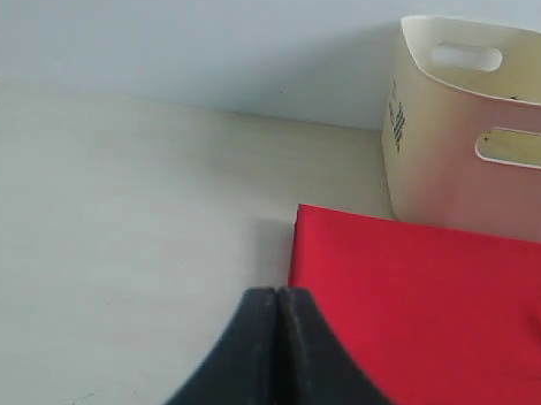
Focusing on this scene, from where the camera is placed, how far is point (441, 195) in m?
0.465

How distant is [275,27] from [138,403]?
0.426m

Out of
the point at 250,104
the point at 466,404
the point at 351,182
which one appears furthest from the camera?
the point at 250,104

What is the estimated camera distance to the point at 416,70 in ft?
1.561

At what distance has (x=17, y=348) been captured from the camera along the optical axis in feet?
1.158

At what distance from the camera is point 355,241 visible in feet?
1.528

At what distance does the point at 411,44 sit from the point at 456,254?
197 mm

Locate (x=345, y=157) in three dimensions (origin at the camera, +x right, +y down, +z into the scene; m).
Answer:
(0.083, -0.050, 0.621)

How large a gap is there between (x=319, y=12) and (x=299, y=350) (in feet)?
1.840

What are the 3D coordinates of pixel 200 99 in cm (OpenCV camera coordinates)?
(-8.4, -12.4, 67.5)

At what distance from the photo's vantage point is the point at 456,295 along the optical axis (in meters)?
0.424

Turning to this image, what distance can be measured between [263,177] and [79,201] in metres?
0.173

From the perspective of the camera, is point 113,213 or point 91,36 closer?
point 113,213

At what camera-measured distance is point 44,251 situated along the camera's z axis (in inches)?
16.96

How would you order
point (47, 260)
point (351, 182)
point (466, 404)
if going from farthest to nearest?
point (351, 182), point (47, 260), point (466, 404)

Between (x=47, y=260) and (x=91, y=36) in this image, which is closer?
(x=47, y=260)

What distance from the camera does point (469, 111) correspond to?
1.371 feet

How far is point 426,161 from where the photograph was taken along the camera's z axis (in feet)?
1.533

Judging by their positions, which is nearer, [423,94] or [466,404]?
[466,404]

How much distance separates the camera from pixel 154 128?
0.628m

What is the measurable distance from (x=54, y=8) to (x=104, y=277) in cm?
36.4

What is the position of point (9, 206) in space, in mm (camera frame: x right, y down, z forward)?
(-215, 3, 473)

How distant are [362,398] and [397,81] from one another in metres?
0.516
